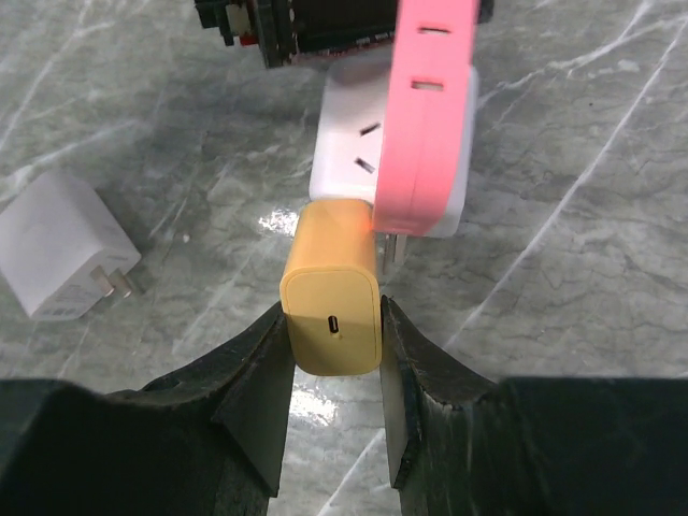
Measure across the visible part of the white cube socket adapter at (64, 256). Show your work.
True span ~ 6.5 cm
Opposite edges: (20, 194), (96, 302)
Span in the image = sqrt((96 - 20)**2 + (302 - 194)**2) = 132 px
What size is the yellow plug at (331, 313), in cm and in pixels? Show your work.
True span ~ 6.0 cm
Opposite edges: (322, 200), (336, 375)
Span in the image = sqrt((336 - 322)**2 + (375 - 200)**2) = 176 px
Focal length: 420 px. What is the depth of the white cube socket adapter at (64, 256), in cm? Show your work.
Distance from the camera = focal length * true span / span in the image = 420 * 6.5 / 132 = 20.7 cm
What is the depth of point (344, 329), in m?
0.124
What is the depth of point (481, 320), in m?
0.190
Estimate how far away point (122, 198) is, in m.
0.236
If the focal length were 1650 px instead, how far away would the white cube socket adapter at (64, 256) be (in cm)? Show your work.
Distance from the camera = focal length * true span / span in the image = 1650 * 6.5 / 132 = 81.2 cm
